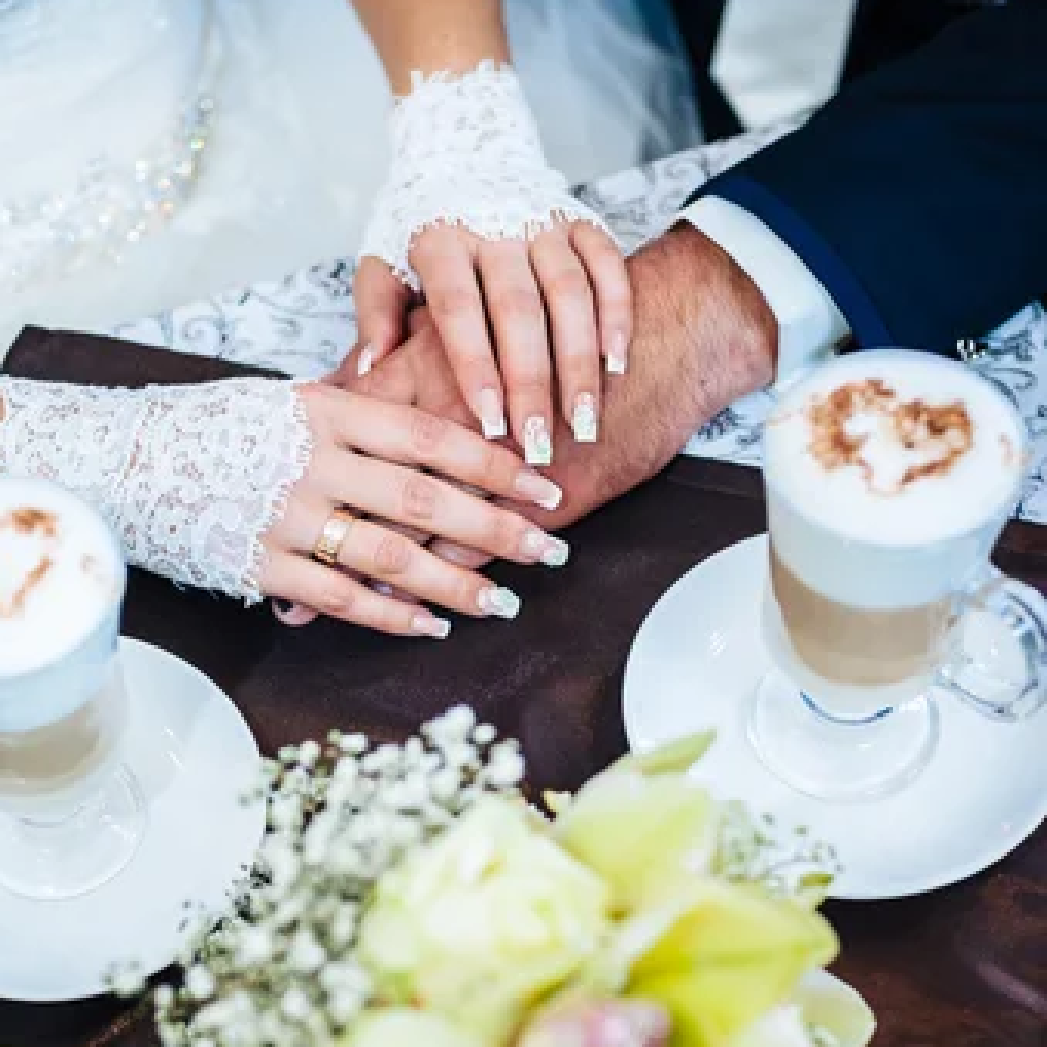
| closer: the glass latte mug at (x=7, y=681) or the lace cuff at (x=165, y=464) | The glass latte mug. |
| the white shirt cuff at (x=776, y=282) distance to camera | 98.7 cm. |
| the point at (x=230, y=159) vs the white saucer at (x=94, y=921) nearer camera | The white saucer at (x=94, y=921). |
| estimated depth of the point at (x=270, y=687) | 92.9 cm. |
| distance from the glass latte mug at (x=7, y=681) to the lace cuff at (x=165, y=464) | 19.2 cm. |
